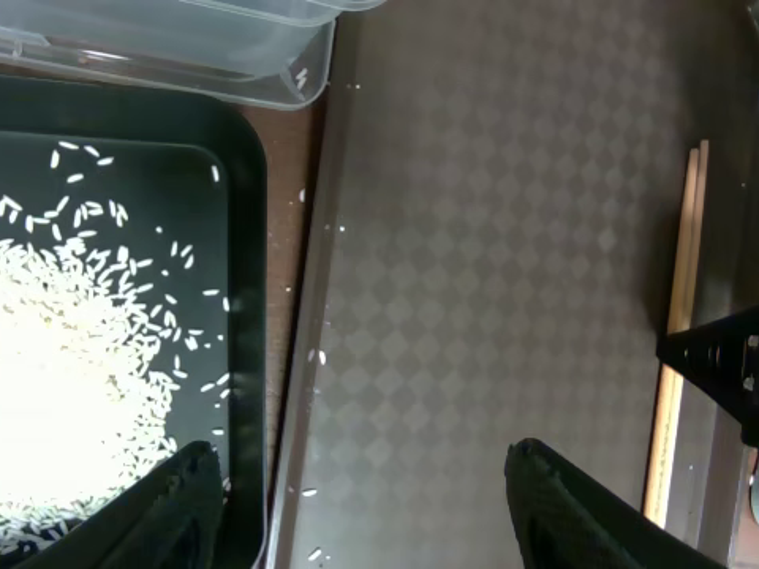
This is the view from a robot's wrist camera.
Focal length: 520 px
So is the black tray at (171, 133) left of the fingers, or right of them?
Left
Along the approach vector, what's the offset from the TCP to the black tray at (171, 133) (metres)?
0.146 metres
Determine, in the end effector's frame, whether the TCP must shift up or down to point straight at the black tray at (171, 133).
Up
